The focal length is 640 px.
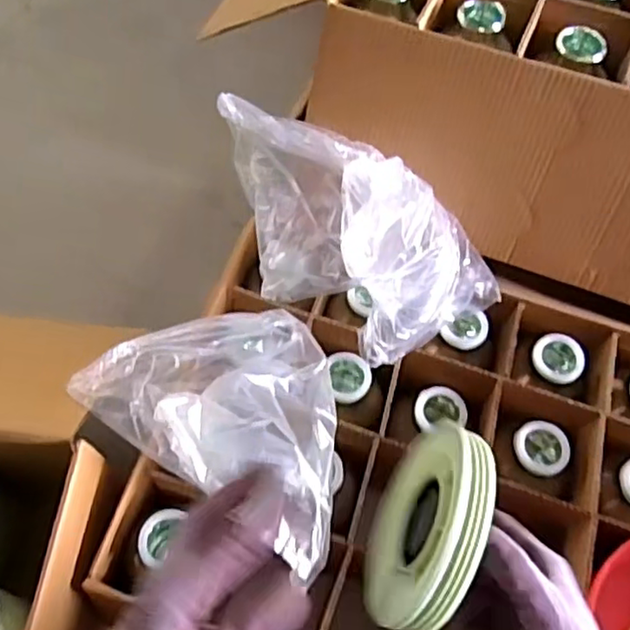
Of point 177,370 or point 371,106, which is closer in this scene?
point 177,370

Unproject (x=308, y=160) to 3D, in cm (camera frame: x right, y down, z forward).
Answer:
(-0.8, -18.6, 77.1)

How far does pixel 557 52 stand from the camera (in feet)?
2.332

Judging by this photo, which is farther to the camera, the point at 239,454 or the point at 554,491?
the point at 554,491

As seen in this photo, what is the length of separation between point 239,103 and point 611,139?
1.362 feet

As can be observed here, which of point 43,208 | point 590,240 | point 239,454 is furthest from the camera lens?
point 43,208

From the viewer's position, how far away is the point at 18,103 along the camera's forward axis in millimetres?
1136

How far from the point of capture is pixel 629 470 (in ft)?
2.265

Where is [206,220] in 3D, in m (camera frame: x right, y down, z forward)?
(-0.166, -0.145, 0.985)

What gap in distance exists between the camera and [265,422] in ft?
1.855

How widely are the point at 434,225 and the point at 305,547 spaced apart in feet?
1.104

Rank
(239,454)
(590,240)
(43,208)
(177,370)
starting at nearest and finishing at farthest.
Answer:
(239,454)
(177,370)
(590,240)
(43,208)

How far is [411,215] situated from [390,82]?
20.4 cm

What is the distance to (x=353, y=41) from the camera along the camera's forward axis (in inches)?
28.78

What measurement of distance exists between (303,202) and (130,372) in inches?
11.15

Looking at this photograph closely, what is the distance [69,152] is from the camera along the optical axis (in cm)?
115.3

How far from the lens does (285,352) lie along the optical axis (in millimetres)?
691

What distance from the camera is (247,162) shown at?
798 millimetres

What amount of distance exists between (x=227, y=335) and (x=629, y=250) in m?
0.474

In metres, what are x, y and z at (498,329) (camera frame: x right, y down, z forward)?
(0.228, 0.018, 0.798)

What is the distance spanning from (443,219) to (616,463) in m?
0.327

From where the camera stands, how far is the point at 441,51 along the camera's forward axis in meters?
0.714

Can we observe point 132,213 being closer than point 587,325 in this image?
No
